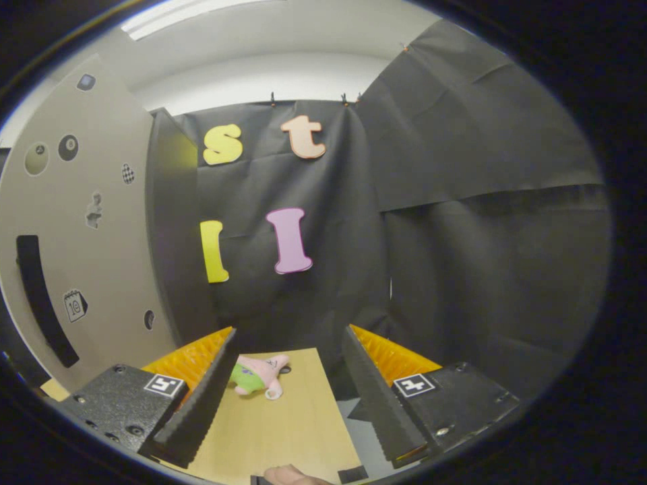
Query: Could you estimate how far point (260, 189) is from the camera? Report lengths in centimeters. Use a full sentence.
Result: Looking through the camera, point (260, 189) is about 91.4 cm away.
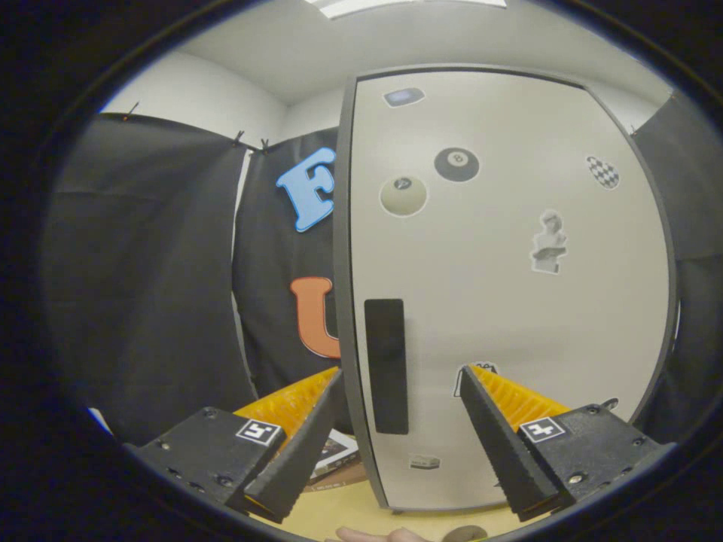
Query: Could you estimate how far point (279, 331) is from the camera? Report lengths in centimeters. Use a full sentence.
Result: Looking through the camera, point (279, 331) is about 84.5 cm away.
